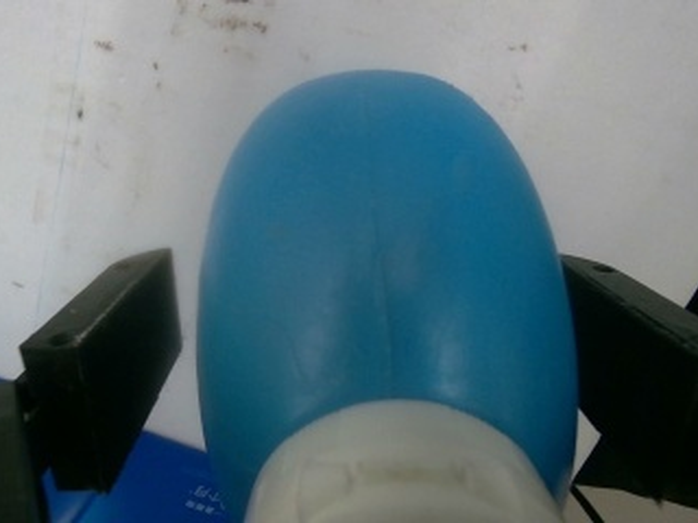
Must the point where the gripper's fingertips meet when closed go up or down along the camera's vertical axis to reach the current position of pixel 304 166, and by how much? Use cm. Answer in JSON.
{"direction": "up", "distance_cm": 2.3}

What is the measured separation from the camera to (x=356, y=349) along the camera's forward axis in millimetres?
65

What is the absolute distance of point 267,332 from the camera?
0.067 metres

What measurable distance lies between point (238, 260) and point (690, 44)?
0.218 metres

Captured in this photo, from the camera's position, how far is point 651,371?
7.8 centimetres

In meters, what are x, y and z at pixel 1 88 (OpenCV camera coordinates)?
(-0.155, -0.077, 0.197)

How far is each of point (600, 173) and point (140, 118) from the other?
203 mm

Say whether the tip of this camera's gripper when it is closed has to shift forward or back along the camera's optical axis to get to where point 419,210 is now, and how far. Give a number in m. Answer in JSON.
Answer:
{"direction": "back", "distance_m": 0.041}

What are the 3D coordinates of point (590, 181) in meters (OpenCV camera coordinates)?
(0.104, -0.035, 0.215)

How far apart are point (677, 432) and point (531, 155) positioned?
6.18 inches

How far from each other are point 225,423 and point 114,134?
18.1 centimetres

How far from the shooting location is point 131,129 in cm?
20.4

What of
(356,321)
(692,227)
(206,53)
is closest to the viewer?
(356,321)

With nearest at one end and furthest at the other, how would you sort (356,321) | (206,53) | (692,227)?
1. (356,321)
2. (206,53)
3. (692,227)

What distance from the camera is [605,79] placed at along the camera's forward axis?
203mm

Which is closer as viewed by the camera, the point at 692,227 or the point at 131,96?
the point at 131,96

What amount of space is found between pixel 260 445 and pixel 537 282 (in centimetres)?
4.8

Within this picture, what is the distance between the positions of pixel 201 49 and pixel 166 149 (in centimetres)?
4.6

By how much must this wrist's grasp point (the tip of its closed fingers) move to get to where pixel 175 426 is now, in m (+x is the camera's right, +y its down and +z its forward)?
(-0.094, 0.081, 0.134)

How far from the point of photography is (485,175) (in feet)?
0.259

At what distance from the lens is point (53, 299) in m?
0.227

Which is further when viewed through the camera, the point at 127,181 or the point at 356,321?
the point at 127,181

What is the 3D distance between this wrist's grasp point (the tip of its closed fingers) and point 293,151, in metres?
0.046

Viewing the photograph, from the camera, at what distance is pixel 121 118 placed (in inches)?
7.97

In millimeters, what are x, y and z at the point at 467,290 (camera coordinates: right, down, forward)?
(17, 4, 69)

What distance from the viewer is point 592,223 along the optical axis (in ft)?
0.723

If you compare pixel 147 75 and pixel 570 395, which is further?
pixel 147 75
